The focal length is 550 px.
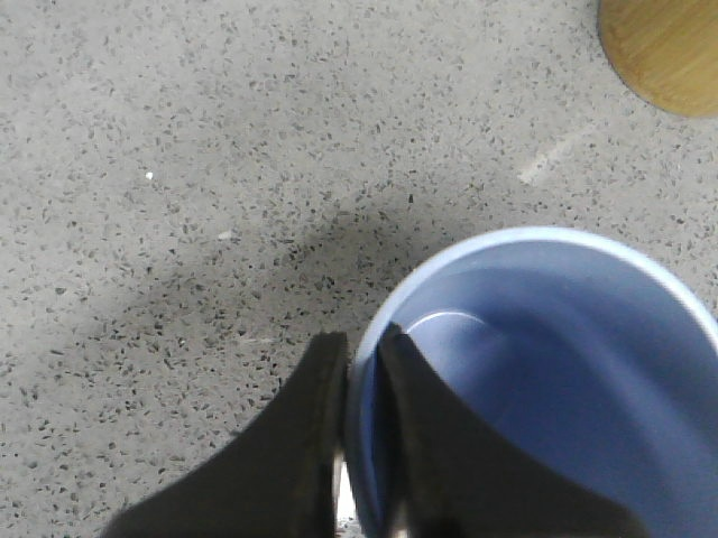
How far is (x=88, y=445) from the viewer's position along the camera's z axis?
192mm

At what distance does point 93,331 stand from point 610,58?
0.762 ft

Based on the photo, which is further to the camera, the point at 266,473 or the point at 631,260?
the point at 631,260

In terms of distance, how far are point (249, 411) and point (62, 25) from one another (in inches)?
6.41

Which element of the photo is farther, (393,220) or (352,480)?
(393,220)

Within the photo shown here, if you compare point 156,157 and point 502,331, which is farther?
point 156,157

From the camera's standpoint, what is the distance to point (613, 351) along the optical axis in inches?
5.78

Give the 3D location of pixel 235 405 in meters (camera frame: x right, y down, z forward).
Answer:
(-0.045, 0.058, 0.199)

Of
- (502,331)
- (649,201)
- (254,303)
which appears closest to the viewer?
(502,331)

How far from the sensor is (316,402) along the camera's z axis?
0.292 feet

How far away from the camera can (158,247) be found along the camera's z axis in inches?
8.05

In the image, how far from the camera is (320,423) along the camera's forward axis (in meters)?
0.083

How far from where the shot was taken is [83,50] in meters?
0.212

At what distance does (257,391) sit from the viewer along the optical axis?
20.1 cm

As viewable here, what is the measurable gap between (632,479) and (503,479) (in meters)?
0.090

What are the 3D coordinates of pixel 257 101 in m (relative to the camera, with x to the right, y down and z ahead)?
(-0.040, -0.056, 0.216)

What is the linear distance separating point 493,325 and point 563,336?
1.09 inches

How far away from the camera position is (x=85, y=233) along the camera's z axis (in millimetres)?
202

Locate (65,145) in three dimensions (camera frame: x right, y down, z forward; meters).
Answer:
(-0.109, -0.037, 0.206)

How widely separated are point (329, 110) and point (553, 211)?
0.325 ft

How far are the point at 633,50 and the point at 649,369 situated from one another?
14.6 centimetres

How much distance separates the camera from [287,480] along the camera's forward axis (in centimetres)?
6.7

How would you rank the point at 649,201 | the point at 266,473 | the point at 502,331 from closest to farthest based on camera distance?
1. the point at 266,473
2. the point at 502,331
3. the point at 649,201
